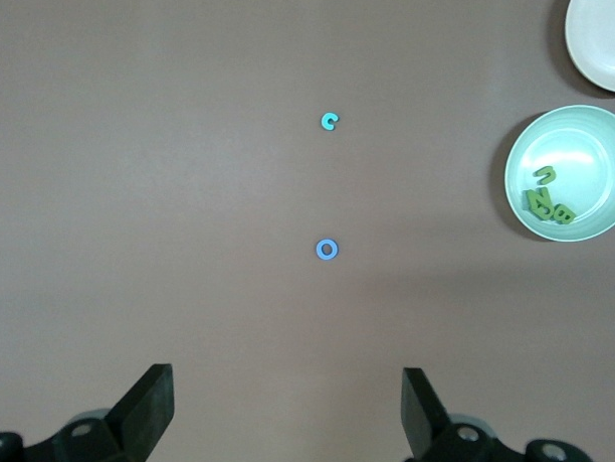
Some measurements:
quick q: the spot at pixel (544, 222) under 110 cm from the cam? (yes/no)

Yes.

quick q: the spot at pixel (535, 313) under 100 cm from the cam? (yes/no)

Yes.

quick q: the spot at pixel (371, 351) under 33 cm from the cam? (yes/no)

No.

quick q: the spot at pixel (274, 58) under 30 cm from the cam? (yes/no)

No.

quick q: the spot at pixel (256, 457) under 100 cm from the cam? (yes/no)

Yes.

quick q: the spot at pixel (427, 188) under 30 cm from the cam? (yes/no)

No.

